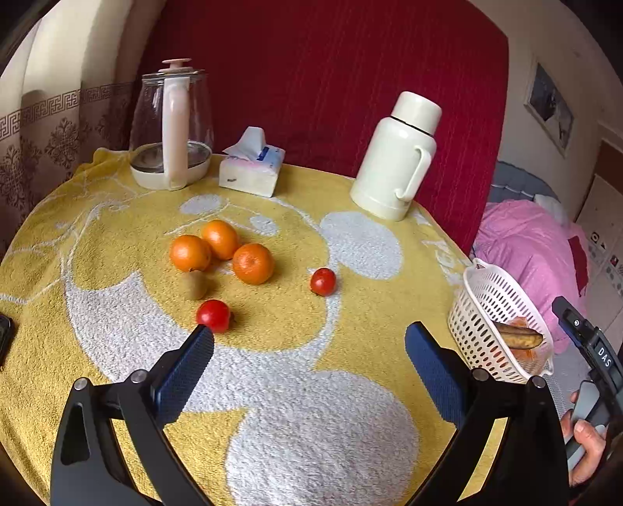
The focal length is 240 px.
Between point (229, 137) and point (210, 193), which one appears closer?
point (210, 193)

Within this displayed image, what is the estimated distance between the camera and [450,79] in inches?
29.08

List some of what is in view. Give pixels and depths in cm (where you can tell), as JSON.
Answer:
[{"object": "table", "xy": [273, 195], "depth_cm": 38.7}, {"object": "glass kettle", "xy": [171, 125]}, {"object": "kiwi", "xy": [195, 284], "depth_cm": 19.1}, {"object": "tissue pack", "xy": [251, 164], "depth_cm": 34.7}, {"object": "cream thermos", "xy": [397, 156], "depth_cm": 37.2}]

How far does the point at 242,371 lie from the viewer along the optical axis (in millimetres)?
166

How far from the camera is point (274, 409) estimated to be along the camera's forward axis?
0.491 ft

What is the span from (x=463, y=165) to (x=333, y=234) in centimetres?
101.4

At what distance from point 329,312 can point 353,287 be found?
0.052 m

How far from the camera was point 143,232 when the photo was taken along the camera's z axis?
0.779 feet

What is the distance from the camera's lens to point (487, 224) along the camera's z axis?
3.806 feet

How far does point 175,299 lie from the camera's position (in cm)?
19.4

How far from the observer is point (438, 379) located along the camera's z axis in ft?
0.240

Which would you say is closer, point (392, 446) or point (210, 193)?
point (392, 446)

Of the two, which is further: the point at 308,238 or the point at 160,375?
the point at 308,238

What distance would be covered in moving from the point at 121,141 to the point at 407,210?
1.068 metres

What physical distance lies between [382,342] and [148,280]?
0.242 meters

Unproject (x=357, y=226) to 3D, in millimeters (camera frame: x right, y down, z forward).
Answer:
(78, -49, 376)

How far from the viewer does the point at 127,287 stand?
18.2 centimetres

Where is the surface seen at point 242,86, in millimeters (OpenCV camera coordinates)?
(-244, -628, 694)
